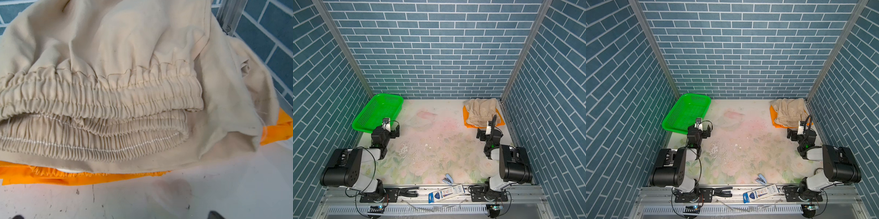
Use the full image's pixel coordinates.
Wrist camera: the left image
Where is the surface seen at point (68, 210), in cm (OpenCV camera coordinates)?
(-7.1, 8.7, 15.3)

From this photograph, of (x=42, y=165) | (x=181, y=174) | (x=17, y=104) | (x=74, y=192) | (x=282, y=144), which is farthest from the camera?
(x=282, y=144)

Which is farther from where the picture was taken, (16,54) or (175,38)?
(175,38)

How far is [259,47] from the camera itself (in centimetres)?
39.3

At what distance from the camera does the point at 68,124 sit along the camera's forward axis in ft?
0.42

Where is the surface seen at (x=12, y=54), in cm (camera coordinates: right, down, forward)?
(-10.7, -4.2, 13.0)

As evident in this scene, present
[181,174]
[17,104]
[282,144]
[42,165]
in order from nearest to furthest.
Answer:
[17,104] < [42,165] < [181,174] < [282,144]

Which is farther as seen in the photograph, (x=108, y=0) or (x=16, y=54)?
(x=108, y=0)

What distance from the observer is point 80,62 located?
141 mm

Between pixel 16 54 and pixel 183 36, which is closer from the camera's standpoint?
pixel 16 54

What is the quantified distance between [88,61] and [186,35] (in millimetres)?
93

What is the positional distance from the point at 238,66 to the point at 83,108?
0.13 meters

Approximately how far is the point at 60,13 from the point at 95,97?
0.420ft

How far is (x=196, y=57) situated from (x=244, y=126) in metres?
0.07

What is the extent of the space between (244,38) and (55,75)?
0.41 meters

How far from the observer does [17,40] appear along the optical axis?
0.14m

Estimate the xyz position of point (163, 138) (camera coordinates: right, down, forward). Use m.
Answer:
(0.012, 0.023, 0.154)

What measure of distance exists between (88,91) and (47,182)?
0.333ft

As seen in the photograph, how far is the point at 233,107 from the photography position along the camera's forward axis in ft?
0.49

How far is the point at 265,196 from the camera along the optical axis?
187 mm

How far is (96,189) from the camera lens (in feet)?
0.55

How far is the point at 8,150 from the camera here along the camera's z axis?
0.11m

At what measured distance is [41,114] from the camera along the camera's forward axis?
12.0cm
